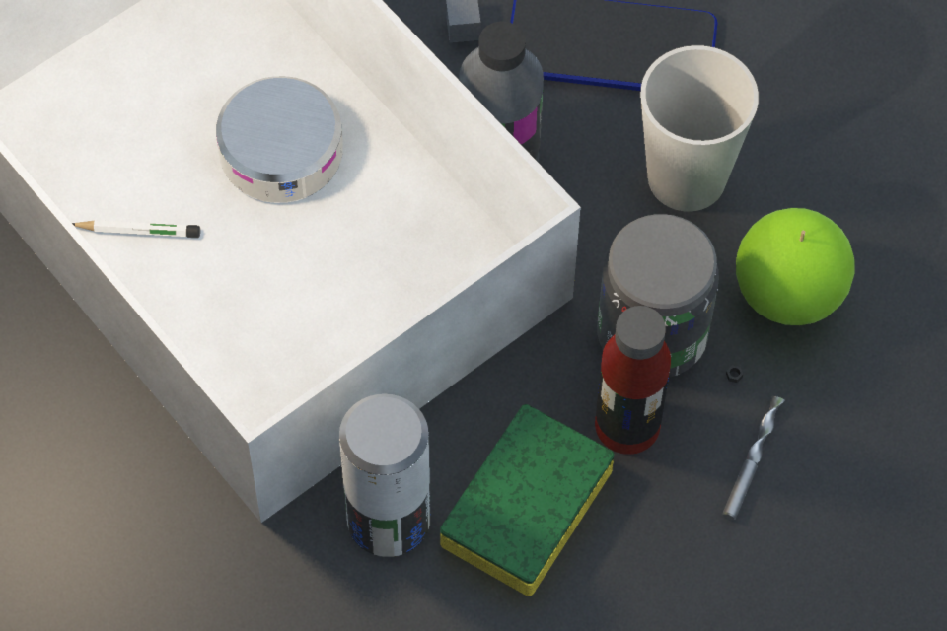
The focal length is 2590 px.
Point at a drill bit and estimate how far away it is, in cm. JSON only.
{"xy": [751, 462], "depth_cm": 166.1}
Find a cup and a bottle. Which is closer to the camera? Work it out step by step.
Cup: pixel (697, 111), depth ≈ 174.9 cm
Bottle: pixel (633, 382), depth ≈ 158.6 cm
Compare the depths: 158.6 < 174.9
Closer to the camera: bottle
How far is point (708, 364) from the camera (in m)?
1.705
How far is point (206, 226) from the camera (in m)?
1.749
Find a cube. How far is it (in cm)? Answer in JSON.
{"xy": [463, 20], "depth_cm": 180.6}
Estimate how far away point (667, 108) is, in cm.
174.0
